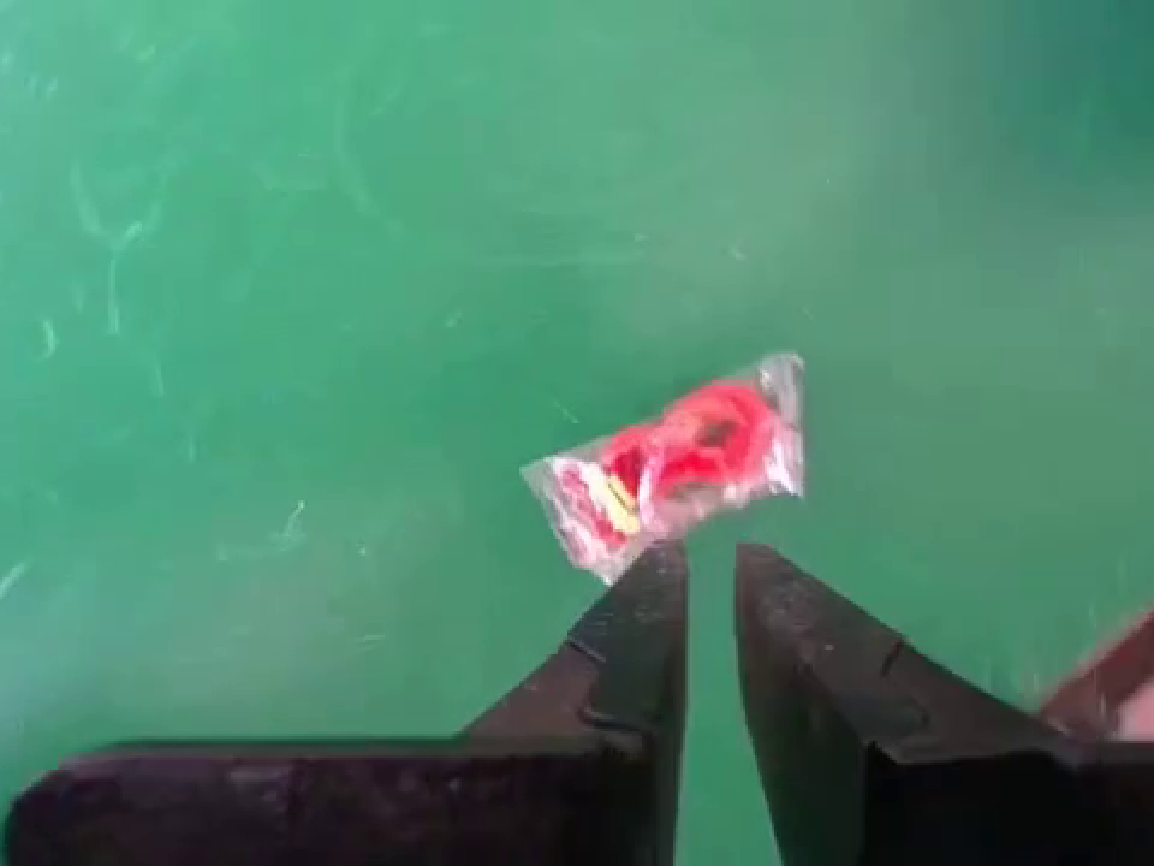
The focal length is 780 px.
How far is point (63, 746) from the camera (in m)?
0.20
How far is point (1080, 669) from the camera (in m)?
0.23
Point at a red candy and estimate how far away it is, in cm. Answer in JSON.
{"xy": [674, 463], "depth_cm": 20.1}
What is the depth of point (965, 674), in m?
0.23
